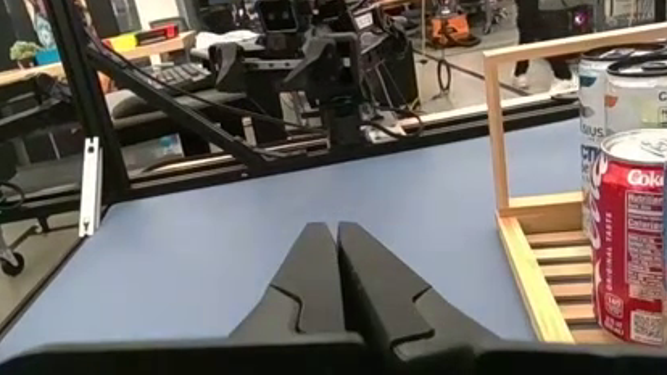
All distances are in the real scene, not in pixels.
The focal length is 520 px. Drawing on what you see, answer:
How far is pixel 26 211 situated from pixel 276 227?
0.49 m

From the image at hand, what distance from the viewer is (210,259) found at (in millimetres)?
579

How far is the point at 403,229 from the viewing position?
1.895 ft

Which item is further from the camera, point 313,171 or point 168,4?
point 168,4

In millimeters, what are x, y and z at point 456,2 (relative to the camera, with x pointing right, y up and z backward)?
(1185, 1805, -5096)

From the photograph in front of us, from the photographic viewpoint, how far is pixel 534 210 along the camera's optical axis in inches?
20.33

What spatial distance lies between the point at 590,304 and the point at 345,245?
0.36 metres

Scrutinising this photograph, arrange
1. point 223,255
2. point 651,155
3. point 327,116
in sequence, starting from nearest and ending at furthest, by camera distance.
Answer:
point 651,155, point 223,255, point 327,116

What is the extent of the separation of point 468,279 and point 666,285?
187 mm

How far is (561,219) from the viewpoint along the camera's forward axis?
0.51m

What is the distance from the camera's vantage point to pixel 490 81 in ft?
1.52

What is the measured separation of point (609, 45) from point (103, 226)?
65.5 centimetres

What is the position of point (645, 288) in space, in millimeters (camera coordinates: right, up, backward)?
(179, -58, -322)

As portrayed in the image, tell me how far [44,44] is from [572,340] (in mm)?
3754

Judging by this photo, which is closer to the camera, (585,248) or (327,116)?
(585,248)

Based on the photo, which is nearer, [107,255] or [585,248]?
[585,248]

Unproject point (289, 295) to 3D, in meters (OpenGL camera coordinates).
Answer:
(-0.006, -0.015, -0.072)

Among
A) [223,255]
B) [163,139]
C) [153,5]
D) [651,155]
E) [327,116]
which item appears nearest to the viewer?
[651,155]

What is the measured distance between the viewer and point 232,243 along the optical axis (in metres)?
0.61

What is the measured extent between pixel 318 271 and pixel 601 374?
1.83 inches

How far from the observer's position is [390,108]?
0.84m

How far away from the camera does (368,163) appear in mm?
801

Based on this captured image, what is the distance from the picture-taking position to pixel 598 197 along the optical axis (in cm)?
32.8
